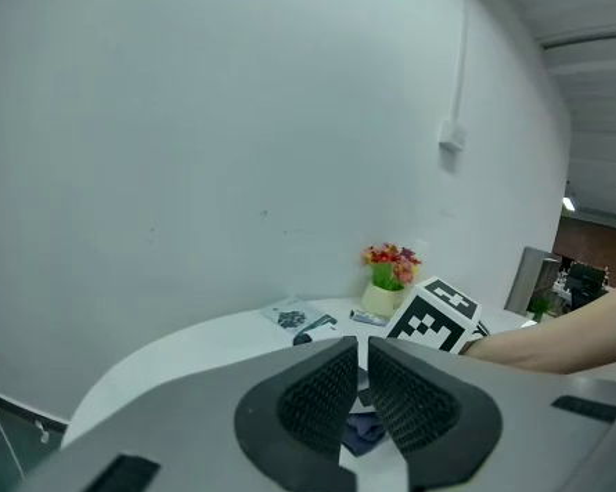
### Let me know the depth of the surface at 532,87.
~57.8 centimeters

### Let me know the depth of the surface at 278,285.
~54.0 centimeters

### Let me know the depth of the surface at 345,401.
~9.2 centimeters

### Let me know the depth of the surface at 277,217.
~49.6 centimeters

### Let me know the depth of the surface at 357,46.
~40.7 centimeters

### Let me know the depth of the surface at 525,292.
~86.9 centimeters

